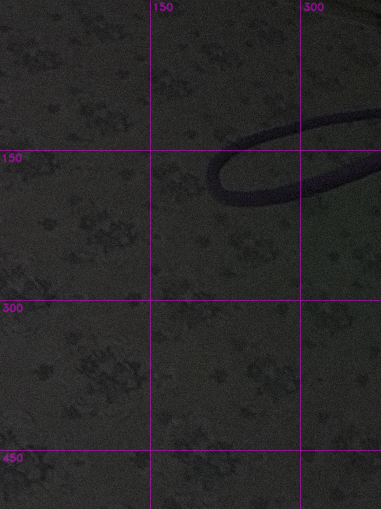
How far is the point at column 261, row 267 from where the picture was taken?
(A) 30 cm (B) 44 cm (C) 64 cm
(C)

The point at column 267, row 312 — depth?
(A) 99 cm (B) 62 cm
(B)

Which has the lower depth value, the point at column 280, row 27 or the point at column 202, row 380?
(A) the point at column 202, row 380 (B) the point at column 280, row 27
(A)

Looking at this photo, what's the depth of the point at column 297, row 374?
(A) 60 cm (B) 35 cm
(A)

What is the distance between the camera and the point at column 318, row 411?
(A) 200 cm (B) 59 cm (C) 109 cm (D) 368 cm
(B)

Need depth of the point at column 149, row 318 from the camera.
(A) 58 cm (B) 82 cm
(A)

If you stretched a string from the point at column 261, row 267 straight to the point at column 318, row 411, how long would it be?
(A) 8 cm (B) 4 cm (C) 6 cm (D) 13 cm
(D)

